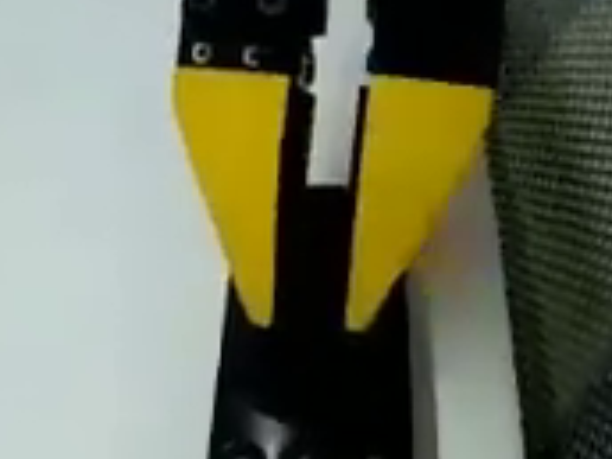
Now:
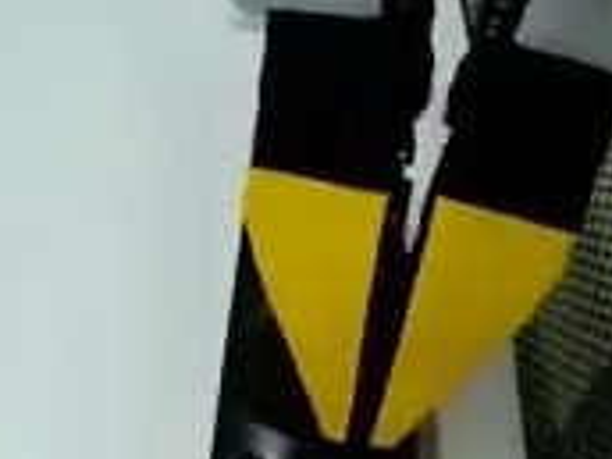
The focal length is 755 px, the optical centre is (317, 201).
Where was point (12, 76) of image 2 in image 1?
[4, 69]
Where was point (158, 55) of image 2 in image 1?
[151, 44]
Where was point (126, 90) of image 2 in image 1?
[118, 81]
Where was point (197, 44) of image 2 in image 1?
hidden
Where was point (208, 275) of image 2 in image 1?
[202, 270]
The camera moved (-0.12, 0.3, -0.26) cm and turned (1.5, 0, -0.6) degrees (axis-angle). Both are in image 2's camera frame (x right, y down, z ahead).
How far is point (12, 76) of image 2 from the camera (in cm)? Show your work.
In image 1: (4, 69)
Lens distortion: too large to triangulate
Depth by eye ~ 22.7 cm
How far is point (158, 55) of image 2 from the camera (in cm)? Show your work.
In image 1: (151, 44)
Lens distortion: small
With the camera's turn undone = (151, 44) rotated by (-1.5, 0, 0.6) degrees = (153, 63)
Shift in y = 63 - 55 = 8 px, too small to triangulate
Depth by eye ~ 23.5 cm
